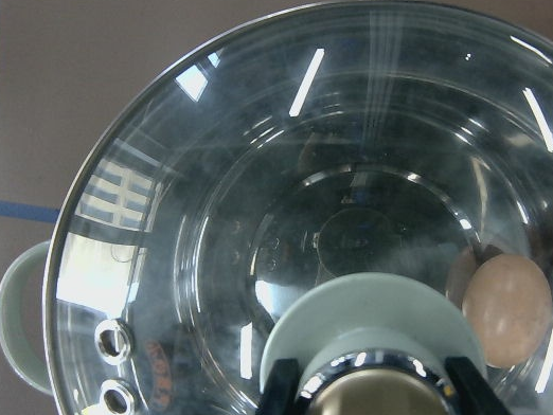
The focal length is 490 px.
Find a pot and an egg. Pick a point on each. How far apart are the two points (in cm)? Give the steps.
Pot: pixel (412, 173), depth ≈ 25.8 cm
Egg: pixel (506, 307), depth ≈ 23.6 cm
Difference across the image ≈ 7.8 cm
Depth difference = 25.8 - 23.6 = 2.2 cm
Straight-line distance = sqrt(difference across the image^2 + depth difference^2) = sqrt(7.8^2 + 2.2^2) = 8.1 cm
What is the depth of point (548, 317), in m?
0.23
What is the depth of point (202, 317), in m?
0.25
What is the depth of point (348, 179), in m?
0.27
